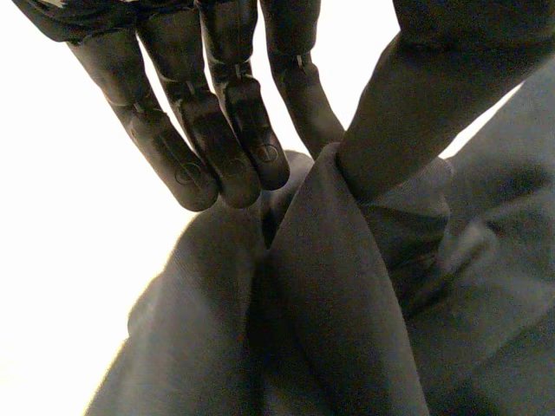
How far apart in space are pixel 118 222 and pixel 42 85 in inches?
9.36

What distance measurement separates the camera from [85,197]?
1.832 feet

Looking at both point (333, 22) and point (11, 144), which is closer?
point (11, 144)

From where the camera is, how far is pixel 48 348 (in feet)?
1.839

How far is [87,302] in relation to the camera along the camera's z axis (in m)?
0.577

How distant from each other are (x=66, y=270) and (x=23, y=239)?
0.258 feet

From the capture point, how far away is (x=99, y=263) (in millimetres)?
579

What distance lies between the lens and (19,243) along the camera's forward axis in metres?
0.527

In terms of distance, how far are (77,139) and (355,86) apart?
0.561 meters

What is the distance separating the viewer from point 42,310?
551 millimetres

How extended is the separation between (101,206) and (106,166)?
0.067 m

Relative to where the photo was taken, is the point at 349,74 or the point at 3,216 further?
the point at 349,74

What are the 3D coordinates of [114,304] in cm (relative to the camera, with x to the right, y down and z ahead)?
(-28.9, 16.5, 59.6)

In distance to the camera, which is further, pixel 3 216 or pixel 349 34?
pixel 349 34

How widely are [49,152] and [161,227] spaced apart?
0.689 ft

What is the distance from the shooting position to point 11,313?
0.535m

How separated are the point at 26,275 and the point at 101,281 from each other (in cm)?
10.9

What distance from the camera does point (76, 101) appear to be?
1.755ft

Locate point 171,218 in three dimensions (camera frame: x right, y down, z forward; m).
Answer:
(-0.195, 0.015, 0.621)

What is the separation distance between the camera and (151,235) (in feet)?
2.001

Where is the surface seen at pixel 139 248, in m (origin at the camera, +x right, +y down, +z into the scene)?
(-0.247, 0.067, 0.603)
